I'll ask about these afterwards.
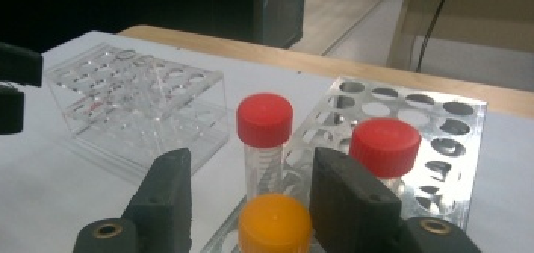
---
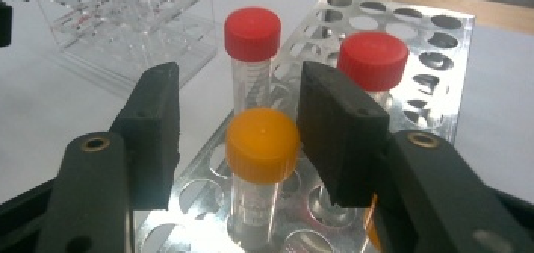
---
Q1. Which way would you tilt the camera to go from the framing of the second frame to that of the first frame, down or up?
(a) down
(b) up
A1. (b) up

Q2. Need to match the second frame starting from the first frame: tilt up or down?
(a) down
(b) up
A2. (a) down

